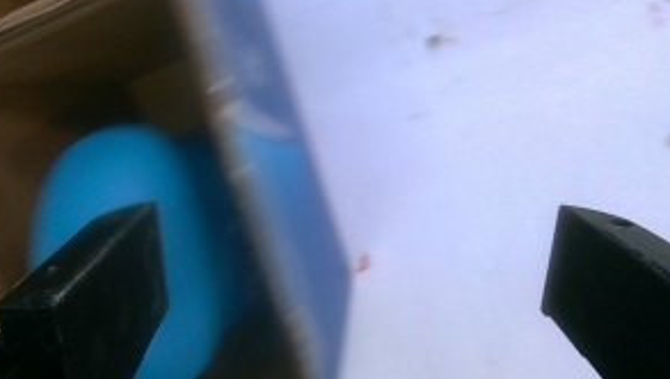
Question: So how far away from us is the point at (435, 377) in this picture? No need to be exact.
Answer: 0.32 meters

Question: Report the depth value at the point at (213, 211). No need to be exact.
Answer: 0.16 meters

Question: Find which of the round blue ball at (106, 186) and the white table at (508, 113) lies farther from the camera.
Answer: the white table

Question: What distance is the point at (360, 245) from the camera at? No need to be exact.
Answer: 0.31 meters

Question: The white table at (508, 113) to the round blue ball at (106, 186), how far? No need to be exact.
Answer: 0.22 meters

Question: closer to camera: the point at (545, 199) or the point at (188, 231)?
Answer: the point at (188, 231)

